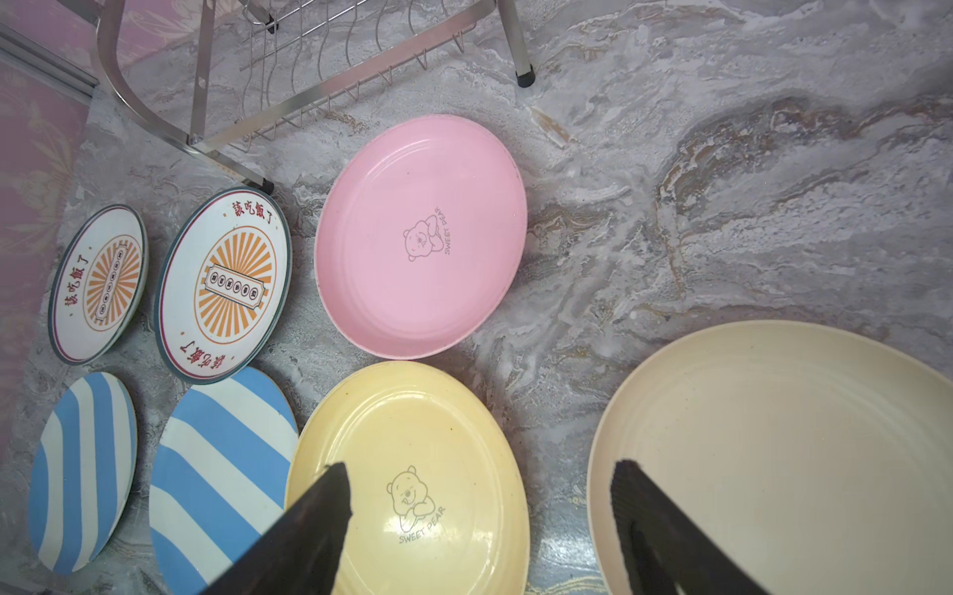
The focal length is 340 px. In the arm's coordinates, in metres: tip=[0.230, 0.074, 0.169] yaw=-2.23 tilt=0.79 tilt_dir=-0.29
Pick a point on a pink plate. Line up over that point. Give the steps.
Pink plate: at (422, 228)
Spot straight below the gripper: (550, 421)
Error right in the picture ≈ -0.108 m
Error up in the picture ≈ 0.156 m
Picture right, in the arm's axes = (cos(yaw), sin(yaw)) = (cos(-2.23), sin(-2.23)) = (-0.612, -0.790)
Picture up, in the arm's axes = (-sin(yaw), cos(yaw)) = (0.790, -0.612)
Move = error right × picture right + error up × picture up = -0.108 × (-0.612, -0.790) + 0.156 × (0.790, -0.612) = (0.189, -0.010) m
New position = tip + move = (0.230, 0.074) + (0.189, -0.010) = (0.419, 0.064) m
Distance to move = √(0.189² + (-0.010)²) = 0.189 m
Already lined up (within 0.02 m)? 0.189 ≥ 0.02, so no
